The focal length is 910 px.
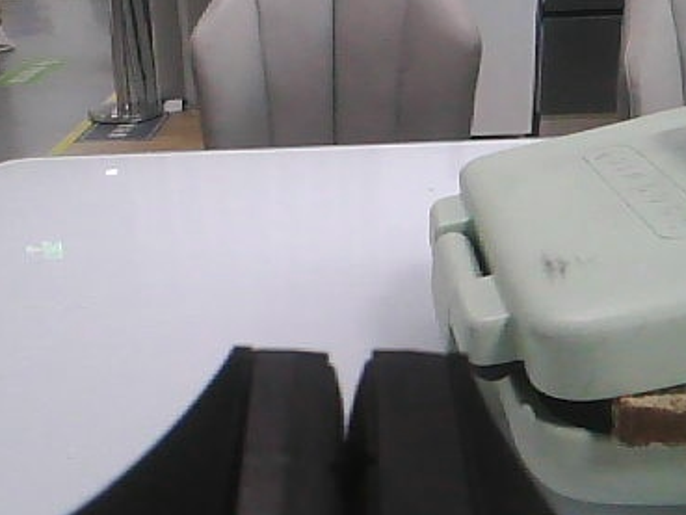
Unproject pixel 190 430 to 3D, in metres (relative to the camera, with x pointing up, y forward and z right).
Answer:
(-0.018, 0.095, -0.016)

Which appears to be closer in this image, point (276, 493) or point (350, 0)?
point (276, 493)

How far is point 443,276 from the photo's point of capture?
1.540ft

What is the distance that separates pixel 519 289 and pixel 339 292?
245 mm

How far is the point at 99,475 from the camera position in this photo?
1.464 ft

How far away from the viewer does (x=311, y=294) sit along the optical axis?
0.62 m

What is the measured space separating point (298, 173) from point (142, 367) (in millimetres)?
356

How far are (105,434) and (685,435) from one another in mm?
284

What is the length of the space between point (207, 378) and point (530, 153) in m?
0.23

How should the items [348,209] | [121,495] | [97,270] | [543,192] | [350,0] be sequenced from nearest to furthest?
[121,495] < [543,192] < [97,270] < [348,209] < [350,0]

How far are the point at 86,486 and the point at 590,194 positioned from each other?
0.28m

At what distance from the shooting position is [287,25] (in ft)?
5.21

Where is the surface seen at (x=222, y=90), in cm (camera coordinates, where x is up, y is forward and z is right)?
(28.4, 153.6, -20.5)

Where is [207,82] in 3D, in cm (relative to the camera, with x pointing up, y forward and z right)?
(29.5, 152.5, -22.9)

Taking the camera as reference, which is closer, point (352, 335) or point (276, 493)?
point (276, 493)

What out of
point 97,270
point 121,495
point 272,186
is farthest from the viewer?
point 272,186

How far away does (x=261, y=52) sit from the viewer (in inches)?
62.47

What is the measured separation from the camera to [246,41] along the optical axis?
5.106 ft

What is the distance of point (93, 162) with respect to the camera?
91.0 cm

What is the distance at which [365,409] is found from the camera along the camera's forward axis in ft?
0.33

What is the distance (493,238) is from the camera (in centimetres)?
44.5

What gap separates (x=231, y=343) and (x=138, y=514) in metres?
0.48
